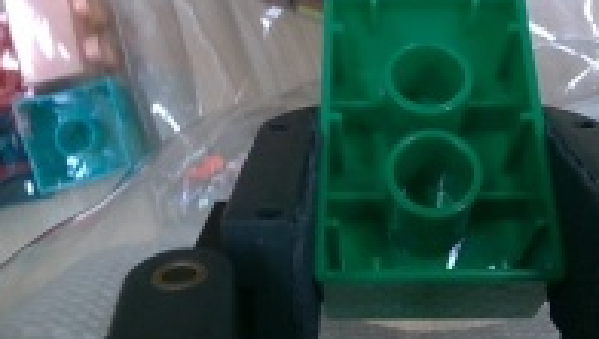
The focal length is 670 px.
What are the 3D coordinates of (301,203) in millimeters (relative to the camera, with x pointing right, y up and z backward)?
(0, -4, -79)

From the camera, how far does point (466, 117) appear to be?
9.9 cm

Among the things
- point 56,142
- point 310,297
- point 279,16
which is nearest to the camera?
point 310,297

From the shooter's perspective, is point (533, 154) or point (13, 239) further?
point (13, 239)

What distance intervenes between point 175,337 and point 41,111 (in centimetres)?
19.0

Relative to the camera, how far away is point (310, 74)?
0.254 metres

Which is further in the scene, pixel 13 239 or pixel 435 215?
pixel 13 239

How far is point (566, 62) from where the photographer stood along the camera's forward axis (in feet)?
0.835

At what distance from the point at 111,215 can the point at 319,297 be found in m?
0.179

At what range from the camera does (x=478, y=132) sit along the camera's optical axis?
0.101 metres

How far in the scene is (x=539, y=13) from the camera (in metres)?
0.253

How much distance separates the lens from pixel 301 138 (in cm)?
9.3

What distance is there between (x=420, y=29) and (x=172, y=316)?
70mm

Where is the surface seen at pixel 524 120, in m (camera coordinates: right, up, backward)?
(0.032, 0.007, -0.091)

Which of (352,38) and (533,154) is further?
(352,38)

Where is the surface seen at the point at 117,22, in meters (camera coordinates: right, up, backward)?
(-0.067, 0.055, -0.252)

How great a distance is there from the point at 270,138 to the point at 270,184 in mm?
14

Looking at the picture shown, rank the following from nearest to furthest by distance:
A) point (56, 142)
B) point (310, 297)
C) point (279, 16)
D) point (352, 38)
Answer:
point (310, 297) < point (352, 38) < point (56, 142) < point (279, 16)

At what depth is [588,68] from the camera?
0.254 metres

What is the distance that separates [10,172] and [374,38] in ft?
0.537

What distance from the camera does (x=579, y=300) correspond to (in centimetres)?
7.9

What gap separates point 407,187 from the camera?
0.332 ft

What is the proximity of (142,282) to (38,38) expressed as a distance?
173 millimetres
